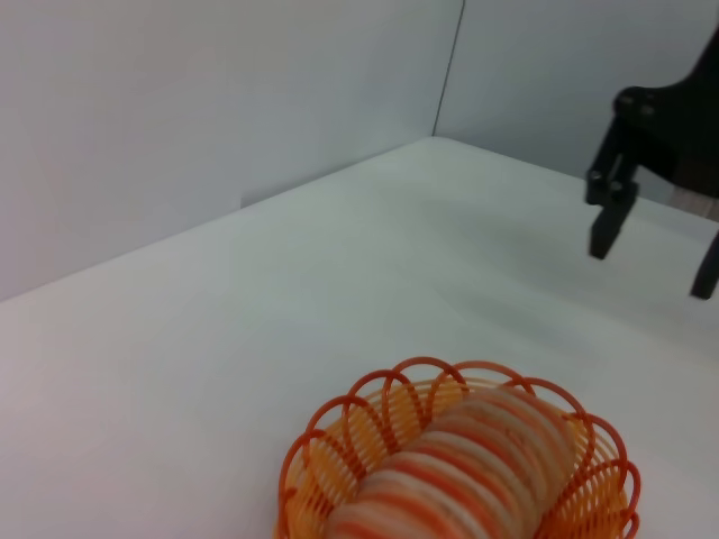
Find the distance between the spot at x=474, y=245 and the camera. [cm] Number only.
58.0
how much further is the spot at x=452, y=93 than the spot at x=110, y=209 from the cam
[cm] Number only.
36.0
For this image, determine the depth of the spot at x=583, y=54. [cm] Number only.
73.0
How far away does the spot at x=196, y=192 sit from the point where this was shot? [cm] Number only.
51.0
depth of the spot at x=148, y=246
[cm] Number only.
49.2
